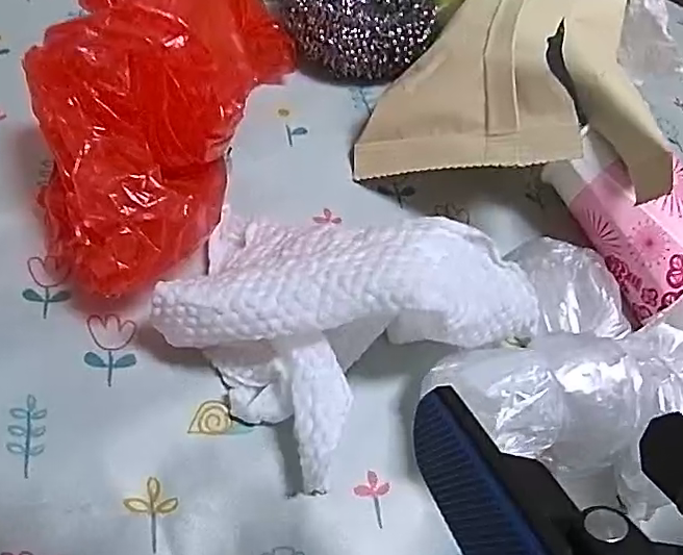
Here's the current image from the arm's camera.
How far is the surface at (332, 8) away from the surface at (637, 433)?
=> About 7.9 inches
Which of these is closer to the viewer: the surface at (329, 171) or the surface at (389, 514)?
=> The surface at (389, 514)
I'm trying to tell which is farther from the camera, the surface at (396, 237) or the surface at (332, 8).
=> The surface at (332, 8)
